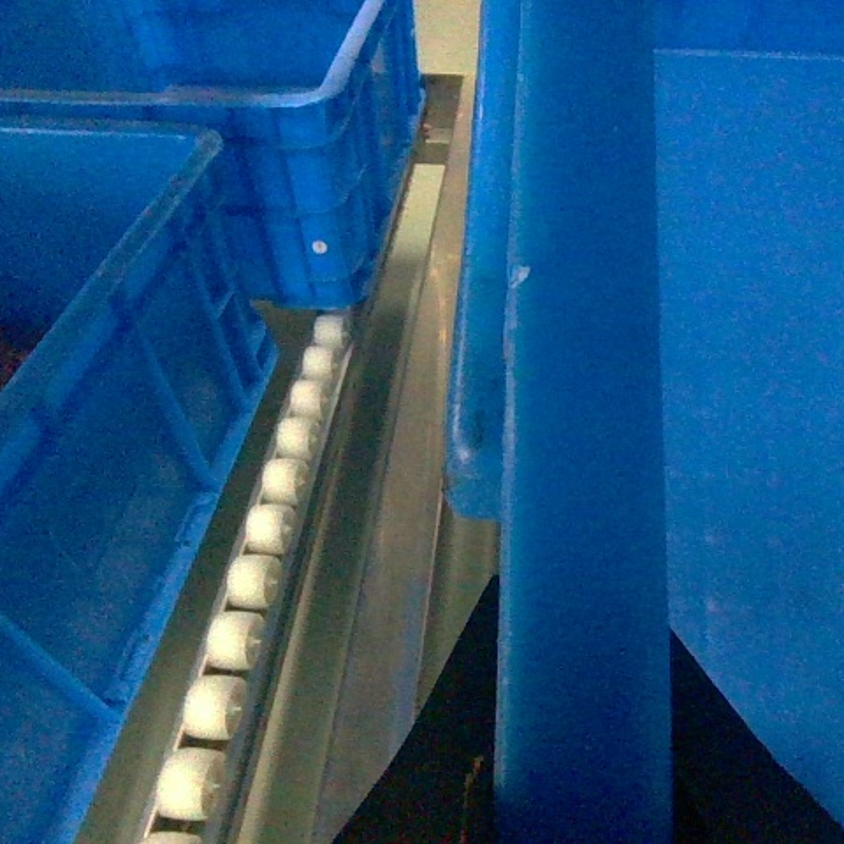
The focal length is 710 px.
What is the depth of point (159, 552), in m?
0.376
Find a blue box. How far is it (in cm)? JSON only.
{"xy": [64, 519], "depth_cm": 29.5}
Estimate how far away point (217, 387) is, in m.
0.428
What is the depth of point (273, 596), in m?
0.402
